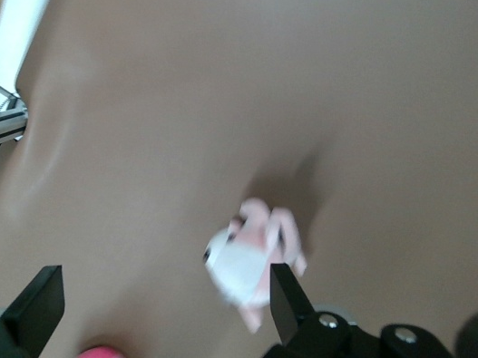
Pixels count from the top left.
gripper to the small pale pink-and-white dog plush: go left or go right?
Confirmed: right.
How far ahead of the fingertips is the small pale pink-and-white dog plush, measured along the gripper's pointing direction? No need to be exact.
Roughly 31 cm ahead of the tips.
